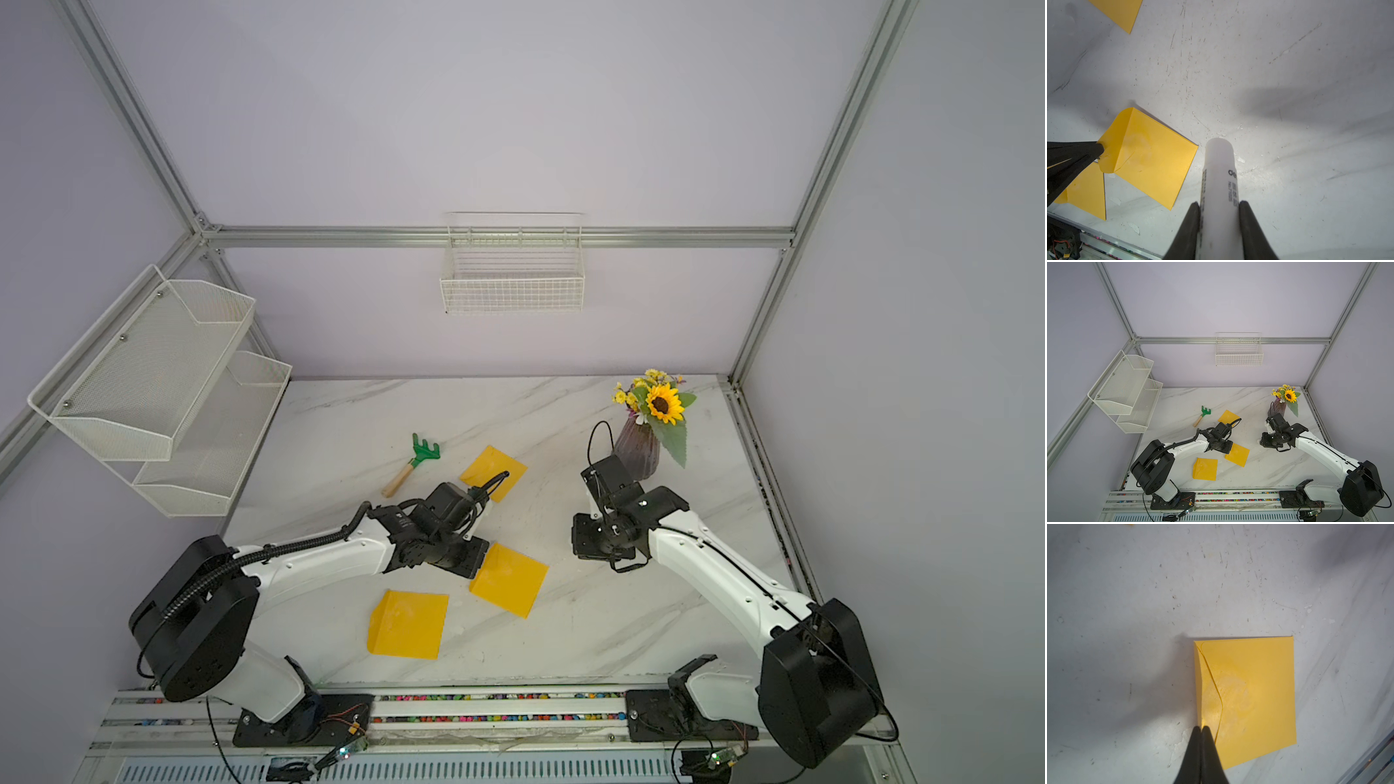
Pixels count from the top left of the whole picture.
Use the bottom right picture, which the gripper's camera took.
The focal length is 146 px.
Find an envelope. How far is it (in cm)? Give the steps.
Location: (1257, 692)
Opposite edges: (1244, 638), (1248, 760)
Size in pixels = sqrt((1248 - 1244)^2 + (760 - 638)^2) = 122 px
Actual size ≈ 11.3 cm
Depth = focal length * actual size / size in pixels = 146 * 11.3 / 122 = 13.5 cm
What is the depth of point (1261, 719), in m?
0.146
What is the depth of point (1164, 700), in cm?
12.4
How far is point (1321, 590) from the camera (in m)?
0.161
